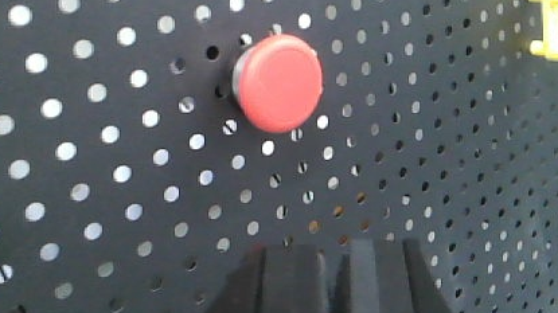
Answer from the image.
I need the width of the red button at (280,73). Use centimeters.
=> Around 3.5 centimeters across.
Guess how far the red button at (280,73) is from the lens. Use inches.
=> It's about 9.9 inches away.
